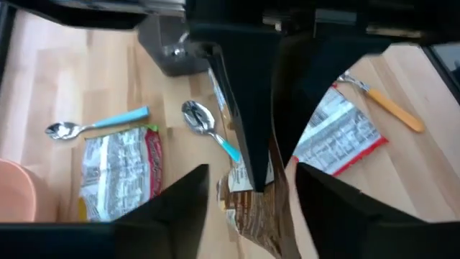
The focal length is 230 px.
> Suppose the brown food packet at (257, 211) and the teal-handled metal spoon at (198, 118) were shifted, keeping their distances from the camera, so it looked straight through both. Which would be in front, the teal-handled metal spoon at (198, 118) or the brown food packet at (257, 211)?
the brown food packet
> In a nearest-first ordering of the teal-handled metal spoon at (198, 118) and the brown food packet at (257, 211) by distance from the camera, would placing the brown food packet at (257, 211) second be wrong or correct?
wrong
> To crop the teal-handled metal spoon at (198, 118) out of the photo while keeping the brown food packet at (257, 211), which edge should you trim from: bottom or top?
top
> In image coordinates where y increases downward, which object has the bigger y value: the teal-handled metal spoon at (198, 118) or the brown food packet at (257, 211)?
the brown food packet
